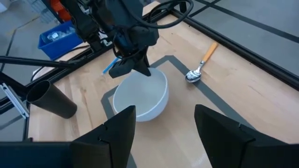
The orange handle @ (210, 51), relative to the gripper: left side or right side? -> right
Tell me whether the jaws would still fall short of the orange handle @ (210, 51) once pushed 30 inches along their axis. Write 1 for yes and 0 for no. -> 0
